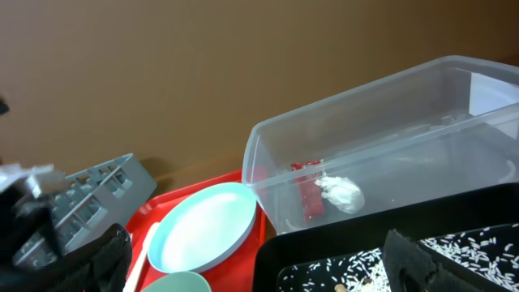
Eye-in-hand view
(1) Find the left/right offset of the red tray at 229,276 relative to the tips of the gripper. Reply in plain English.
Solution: Taken left-right from the claw, the red tray at 229,276 is located 34mm left.
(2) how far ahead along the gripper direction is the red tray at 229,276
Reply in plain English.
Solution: Along the gripper's pointing direction, the red tray at 229,276 lies ahead of the fingertips by 153mm.
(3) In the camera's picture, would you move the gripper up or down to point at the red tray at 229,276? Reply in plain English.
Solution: For the fingers to point right at the red tray at 229,276, the wrist-cam view says move down.
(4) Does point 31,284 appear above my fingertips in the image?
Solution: No.
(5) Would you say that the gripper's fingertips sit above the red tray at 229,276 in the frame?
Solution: Yes.
